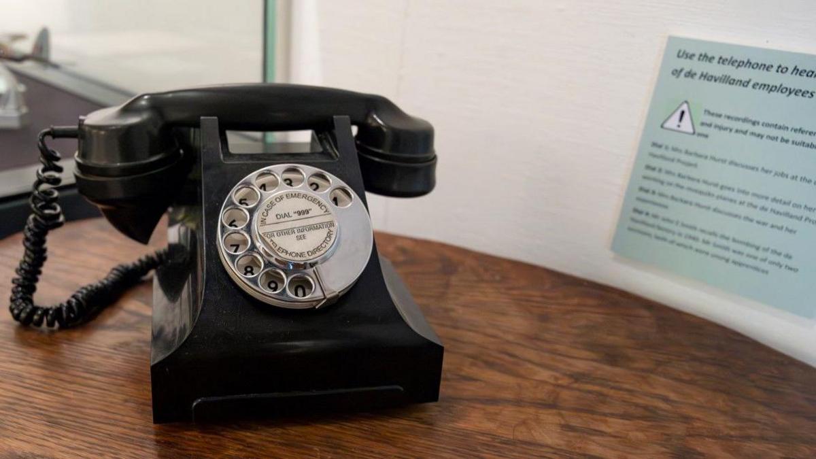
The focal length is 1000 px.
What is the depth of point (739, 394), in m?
0.564
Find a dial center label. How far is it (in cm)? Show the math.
Pixel: (296, 226)
Endpoints: (258, 215), (336, 236)
Apparent size = sqrt((336 - 258)^2 + (236 - 215)^2) = 81 px
Actual size: about 4.0 cm
Distance from the camera = focal length * actual size / apparent size = 1000 * 4.0 / 81 = 49.4 cm
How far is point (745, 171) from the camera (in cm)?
60.8
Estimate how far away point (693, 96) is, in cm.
61.7
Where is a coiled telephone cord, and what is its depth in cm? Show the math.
Pixel: (39, 254)
Endpoints: (41, 131), (78, 324)
Apparent size = sqrt((78 - 41)^2 + (324 - 131)^2) = 197 px
Actual size: about 11.3 cm
Distance from the camera = focal length * actual size / apparent size = 1000 * 11.3 / 197 = 57.4 cm
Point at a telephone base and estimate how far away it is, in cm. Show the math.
Pixel: (305, 370)
Endpoints: (154, 394), (442, 348)
Apparent size = sqrt((442 - 154)^2 + (394 - 348)^2) = 292 px
Actual size: about 14.3 cm
Distance from the camera = focal length * actual size / apparent size = 1000 * 14.3 / 292 = 49.0 cm
